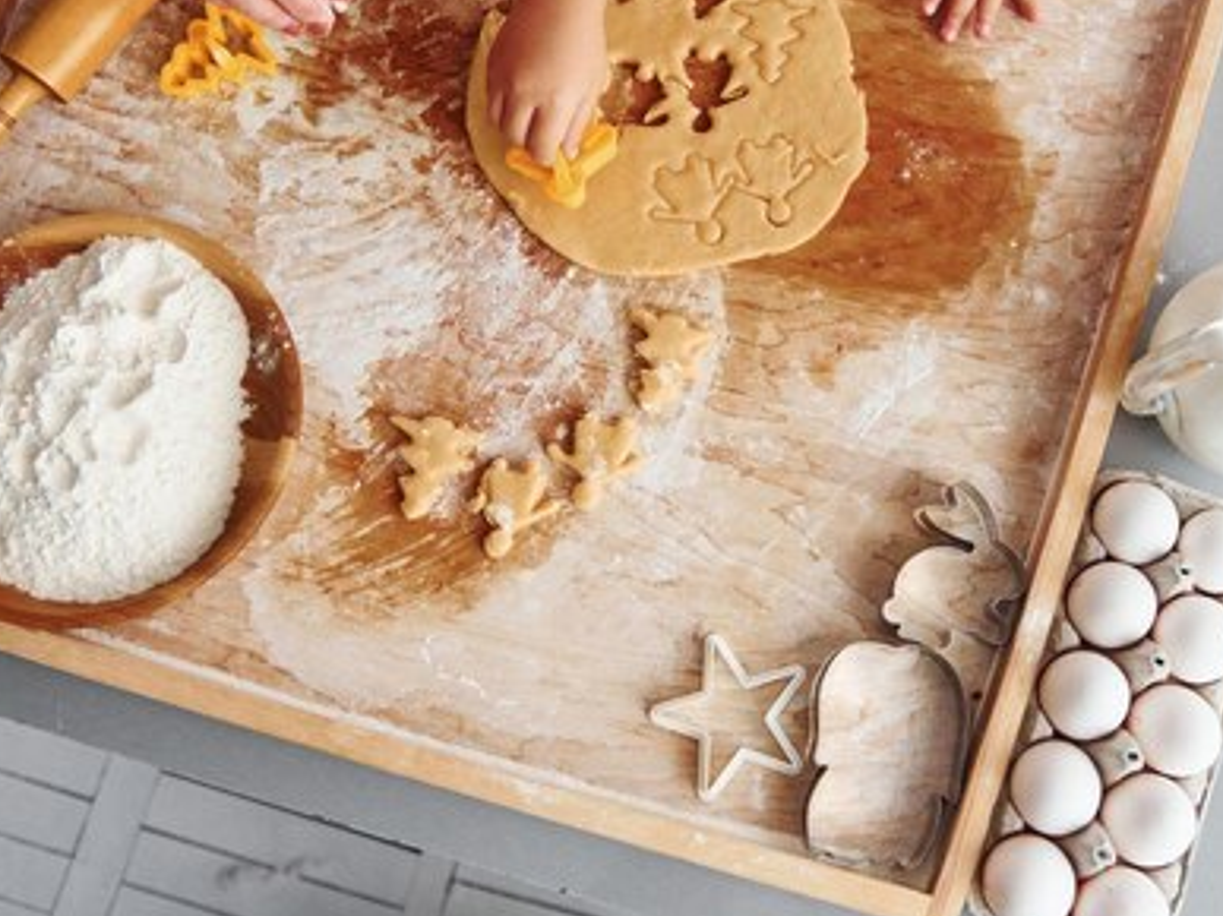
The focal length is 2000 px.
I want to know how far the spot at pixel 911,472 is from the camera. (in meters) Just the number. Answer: 1.046
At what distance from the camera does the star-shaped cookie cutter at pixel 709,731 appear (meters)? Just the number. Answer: 1.007
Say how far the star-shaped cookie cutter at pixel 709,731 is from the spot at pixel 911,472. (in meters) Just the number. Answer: 0.170
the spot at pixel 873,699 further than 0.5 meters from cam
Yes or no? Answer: yes
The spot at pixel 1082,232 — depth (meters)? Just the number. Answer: 1.076
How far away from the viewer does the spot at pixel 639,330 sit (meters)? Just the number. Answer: 1.058
